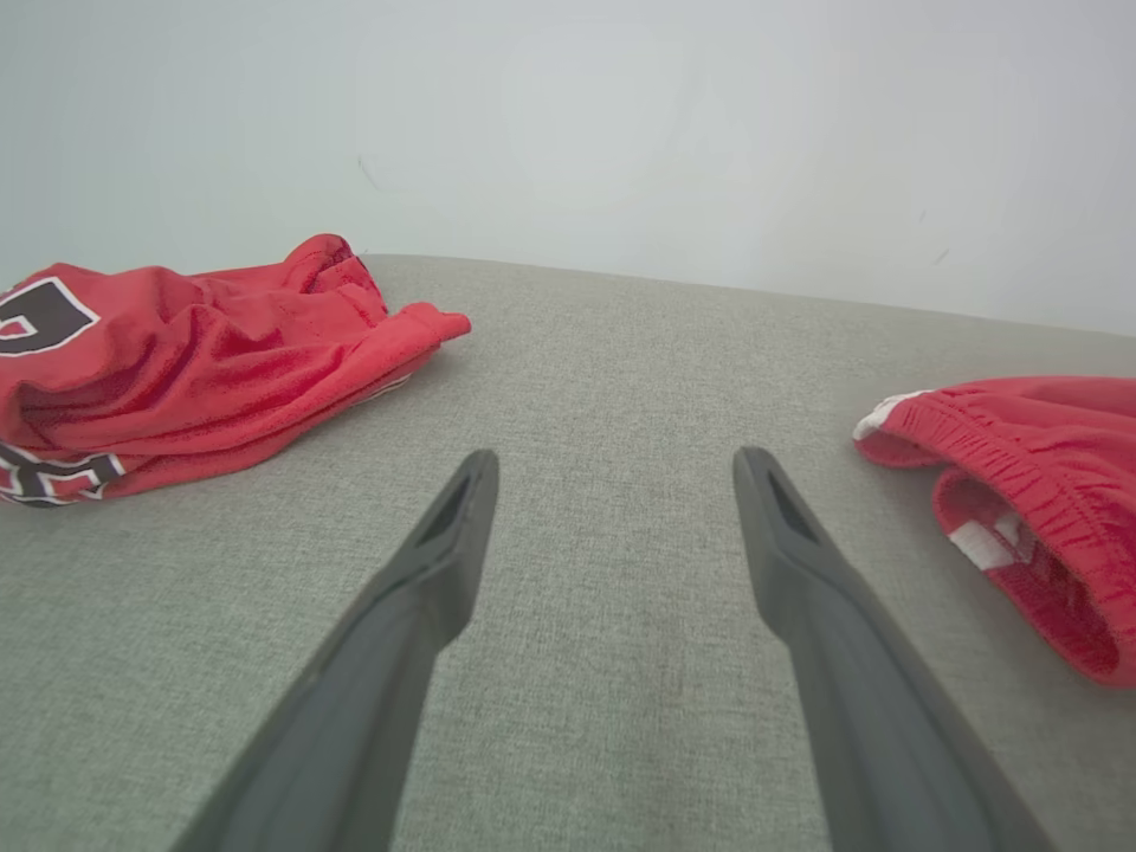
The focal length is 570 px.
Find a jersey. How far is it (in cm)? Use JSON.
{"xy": [157, 355], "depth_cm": 20.8}
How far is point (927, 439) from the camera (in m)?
0.219
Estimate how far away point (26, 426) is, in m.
0.187
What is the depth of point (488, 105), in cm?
52.8
